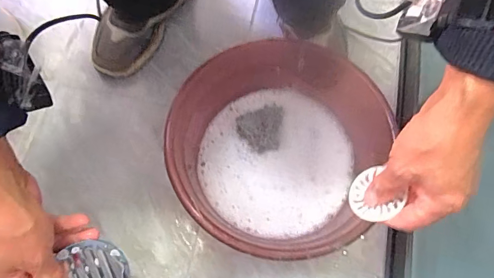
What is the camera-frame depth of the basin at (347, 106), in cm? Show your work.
Edges: (163, 134), (396, 134)
Physical size across the line of sight ~ 34.6 cm
Size in the image = 396 - 163 = 233 px
Focal length ~ 380 px
Depth = focal length * physical size / size in the image = 380 * 34.6 / 233 = 56.4 cm
